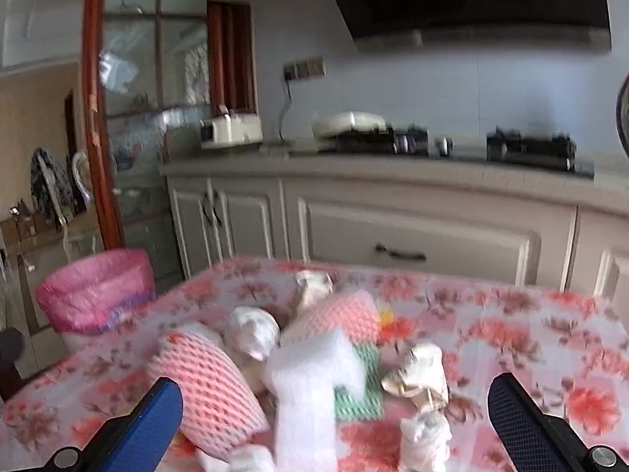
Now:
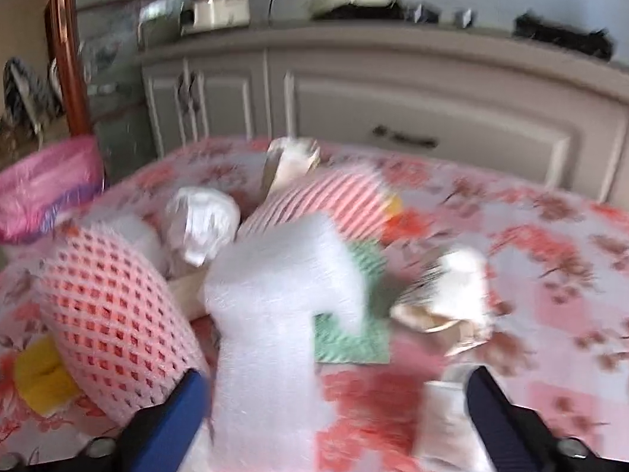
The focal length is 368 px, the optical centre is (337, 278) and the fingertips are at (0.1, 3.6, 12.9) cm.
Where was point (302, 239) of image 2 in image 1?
[327, 344]
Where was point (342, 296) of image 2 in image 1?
[351, 377]
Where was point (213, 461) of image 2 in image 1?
out of view
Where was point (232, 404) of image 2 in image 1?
[287, 441]
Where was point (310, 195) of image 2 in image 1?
[328, 314]
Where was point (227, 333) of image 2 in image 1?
[283, 399]
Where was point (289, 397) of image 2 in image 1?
[321, 437]
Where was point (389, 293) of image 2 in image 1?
[381, 375]
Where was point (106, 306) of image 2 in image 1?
[208, 382]
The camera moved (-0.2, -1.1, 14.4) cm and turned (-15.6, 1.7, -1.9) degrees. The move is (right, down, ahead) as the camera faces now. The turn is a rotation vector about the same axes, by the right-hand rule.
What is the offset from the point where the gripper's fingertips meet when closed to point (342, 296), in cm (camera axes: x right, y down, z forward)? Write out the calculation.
Match in image 1: (351, 377)
Lens distortion: too large to triangulate
Depth ≈ 20.1 cm
Right of the camera = (x − centre x) × depth / focal length = (342 − 337) × 20.1 / 368 = 0.3 cm
Down from the camera = (y − centre y) × depth / focal length = (296 − 278) × 20.1 / 368 = 1.0 cm
Offset = (right, down, depth) − fingertips = (0.3, 1.0, 20.1) − (0.1, 3.6, 12.9) = (0.2, -2.6, 7.2) cm
If I closed now, would that point be between the fingertips? no
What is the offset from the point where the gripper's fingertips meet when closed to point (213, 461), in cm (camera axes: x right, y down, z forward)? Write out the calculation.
Match in image 1: out of view, so can't triangulate
Depth ≈ 16.1 cm
Right of the camera ≈ -6.2 cm
Down from the camera ≈ 9.2 cm
Offset = (right, down, depth) − fingertips = (-6.2, 9.2, 16.1) − (0.1, 3.6, 12.9) = (-6.3, 5.6, 3.2) cm
If I closed now, would that point be between the fingertips? no
